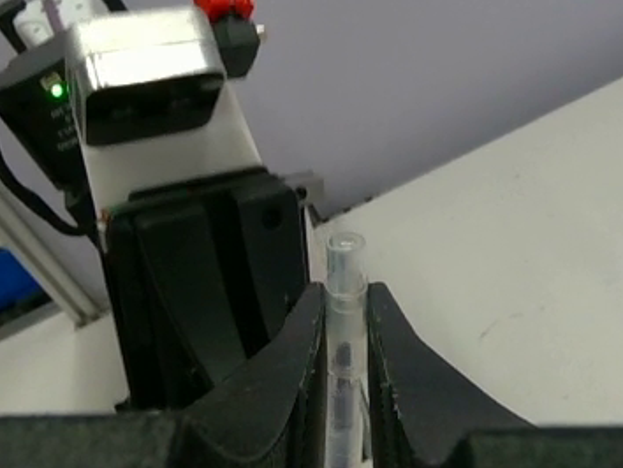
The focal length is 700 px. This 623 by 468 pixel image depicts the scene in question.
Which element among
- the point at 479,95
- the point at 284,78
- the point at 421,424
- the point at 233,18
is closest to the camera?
the point at 421,424

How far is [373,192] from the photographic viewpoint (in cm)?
87.4

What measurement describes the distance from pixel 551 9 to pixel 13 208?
0.66 meters

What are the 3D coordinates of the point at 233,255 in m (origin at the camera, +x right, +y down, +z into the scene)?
(-0.026, 0.007, 0.233)

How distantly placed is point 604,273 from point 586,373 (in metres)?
0.10

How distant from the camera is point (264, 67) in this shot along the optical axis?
0.76 meters

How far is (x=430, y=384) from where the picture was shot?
0.09 meters

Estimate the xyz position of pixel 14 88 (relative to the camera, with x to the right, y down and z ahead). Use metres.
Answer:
(-0.112, -0.055, 0.265)

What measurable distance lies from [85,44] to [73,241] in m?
0.69

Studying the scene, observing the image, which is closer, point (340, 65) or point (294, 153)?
point (340, 65)

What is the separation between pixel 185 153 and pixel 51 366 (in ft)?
2.23

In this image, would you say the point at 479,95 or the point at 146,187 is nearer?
the point at 146,187

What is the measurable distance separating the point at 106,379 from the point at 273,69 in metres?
0.39

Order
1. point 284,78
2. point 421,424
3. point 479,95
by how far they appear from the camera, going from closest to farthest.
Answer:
point 421,424, point 284,78, point 479,95

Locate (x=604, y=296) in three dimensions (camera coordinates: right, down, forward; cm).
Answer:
(24.7, 5.3, 57.2)

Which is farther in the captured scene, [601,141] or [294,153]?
[294,153]

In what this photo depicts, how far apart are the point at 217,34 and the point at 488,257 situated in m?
0.50

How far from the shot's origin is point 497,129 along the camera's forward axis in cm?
85.3

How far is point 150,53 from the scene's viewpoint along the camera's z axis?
0.647ft

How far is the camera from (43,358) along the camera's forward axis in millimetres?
860

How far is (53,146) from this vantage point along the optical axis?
280 mm

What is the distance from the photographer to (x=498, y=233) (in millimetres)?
683

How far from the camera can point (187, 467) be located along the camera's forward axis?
0.04 meters
